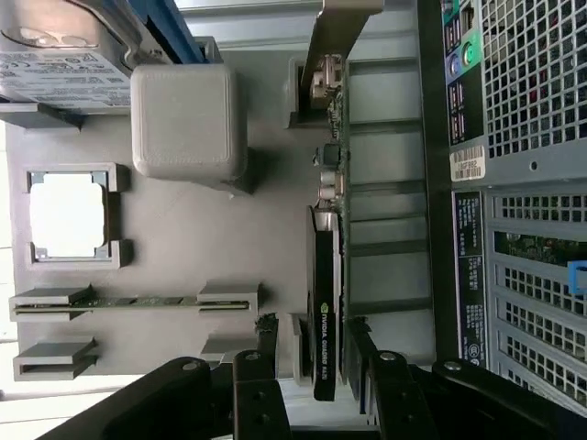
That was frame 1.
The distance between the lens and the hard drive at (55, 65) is 144 mm.
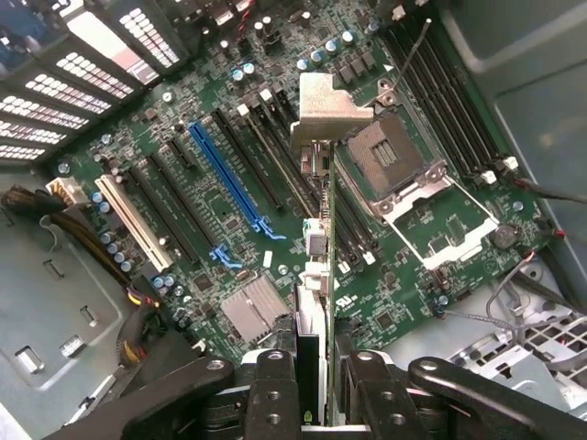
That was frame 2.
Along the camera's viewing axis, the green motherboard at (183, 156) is 278 mm out.
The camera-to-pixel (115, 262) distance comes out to 292 mm.
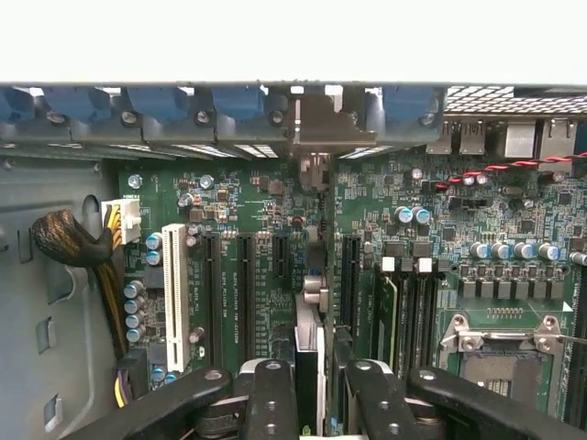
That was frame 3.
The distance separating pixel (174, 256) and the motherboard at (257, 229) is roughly 49 mm.
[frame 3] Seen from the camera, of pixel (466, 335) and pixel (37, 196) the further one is pixel (466, 335).
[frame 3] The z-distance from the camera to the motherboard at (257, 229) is 214 mm.
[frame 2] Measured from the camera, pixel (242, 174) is 292 mm away.
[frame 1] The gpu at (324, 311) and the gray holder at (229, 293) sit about 74 mm from each other.
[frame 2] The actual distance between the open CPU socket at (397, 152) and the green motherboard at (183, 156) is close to 170 mm.
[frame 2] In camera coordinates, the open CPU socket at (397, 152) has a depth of 293 mm.
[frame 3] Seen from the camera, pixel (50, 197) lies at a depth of 164 mm.
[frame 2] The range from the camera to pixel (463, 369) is 100 mm.
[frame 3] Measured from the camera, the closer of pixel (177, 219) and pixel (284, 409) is pixel (284, 409).
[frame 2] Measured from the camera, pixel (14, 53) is 172 mm away.
